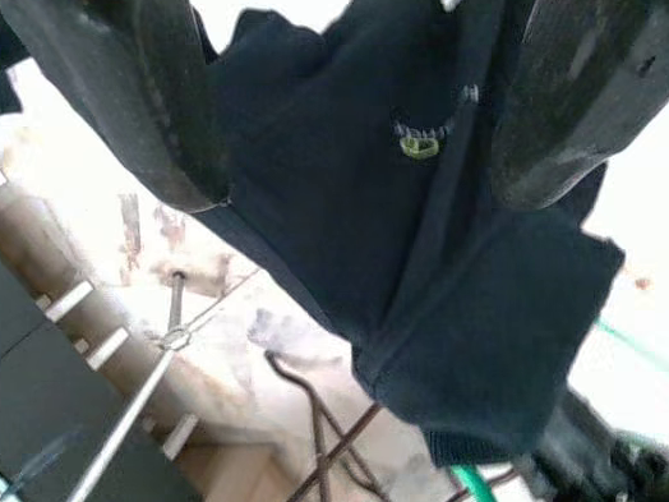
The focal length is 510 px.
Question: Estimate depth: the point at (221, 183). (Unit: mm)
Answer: 94 mm.

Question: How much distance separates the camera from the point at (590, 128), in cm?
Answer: 6.9 cm.

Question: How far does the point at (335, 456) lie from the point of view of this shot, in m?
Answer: 1.092 m.

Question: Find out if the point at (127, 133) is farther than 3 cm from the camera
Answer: Yep.

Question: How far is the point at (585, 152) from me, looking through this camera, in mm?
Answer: 74 mm.

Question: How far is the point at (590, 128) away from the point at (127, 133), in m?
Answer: 0.062 m.

